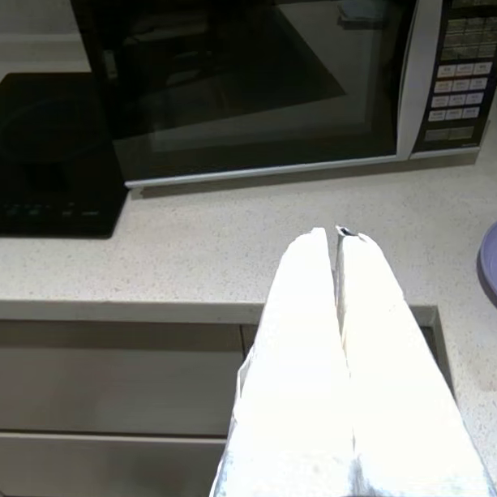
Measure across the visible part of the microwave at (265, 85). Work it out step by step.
Actual size ≈ 47.5 cm
Opposite edges: (96, 85), (495, 85)
Apparent size = 495 − 96 = 399 px
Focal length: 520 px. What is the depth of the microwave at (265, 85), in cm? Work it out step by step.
Distance = focal length × actual size ÷ apparent size = 520 × 47.5 ÷ 399 = 61.9 cm
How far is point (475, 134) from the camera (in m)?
0.698
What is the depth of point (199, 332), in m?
0.664
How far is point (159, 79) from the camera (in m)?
0.586
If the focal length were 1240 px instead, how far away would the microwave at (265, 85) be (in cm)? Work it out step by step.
Distance = focal length × actual size ÷ apparent size = 1240 × 47.5 ÷ 399 = 147.6 cm
